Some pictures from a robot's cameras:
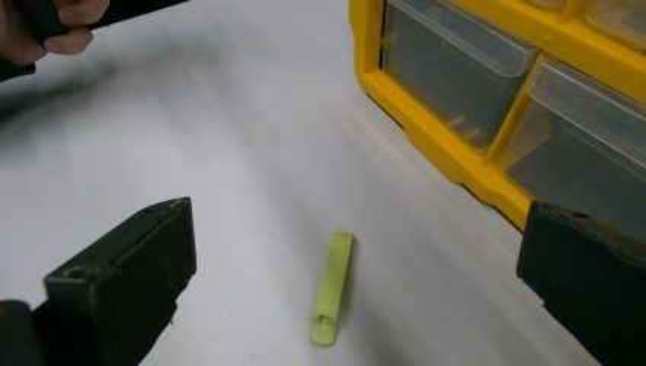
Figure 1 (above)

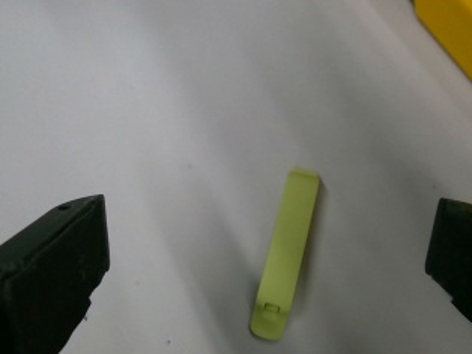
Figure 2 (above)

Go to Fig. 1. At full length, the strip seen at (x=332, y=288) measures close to 6.7 centimetres.
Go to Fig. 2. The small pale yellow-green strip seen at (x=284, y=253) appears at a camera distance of 12.4 centimetres.
